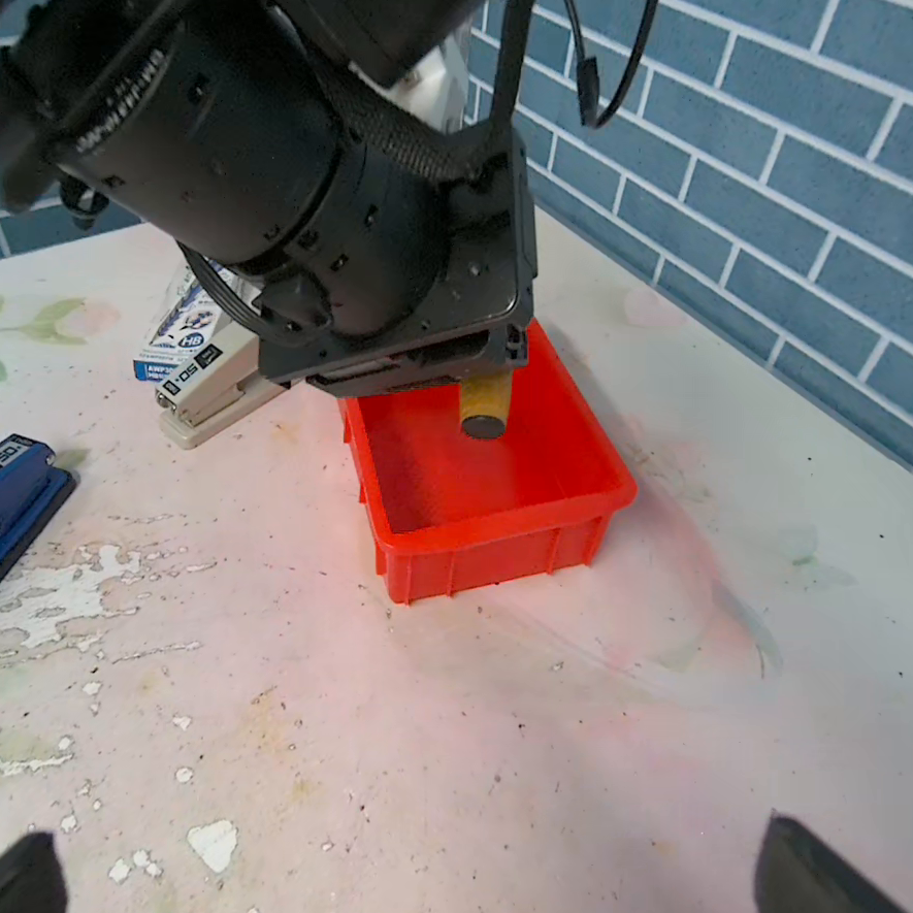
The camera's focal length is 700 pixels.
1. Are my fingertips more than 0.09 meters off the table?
yep
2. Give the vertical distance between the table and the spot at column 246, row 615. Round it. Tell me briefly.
Its height is 0.00 meters.
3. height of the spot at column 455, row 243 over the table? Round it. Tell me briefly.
It's 0.22 meters up.
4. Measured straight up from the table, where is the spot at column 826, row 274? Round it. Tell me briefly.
It's 0.06 meters up.
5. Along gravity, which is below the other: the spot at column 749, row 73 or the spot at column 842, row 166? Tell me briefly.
The spot at column 842, row 166 is lower.
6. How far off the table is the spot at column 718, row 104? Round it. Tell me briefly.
Its height is 0.12 meters.
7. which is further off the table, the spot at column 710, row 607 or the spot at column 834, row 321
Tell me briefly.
It's the spot at column 834, row 321.
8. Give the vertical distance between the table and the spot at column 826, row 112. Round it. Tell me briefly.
Its height is 0.15 meters.
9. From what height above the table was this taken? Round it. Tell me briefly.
The camera is at 0.32 meters.
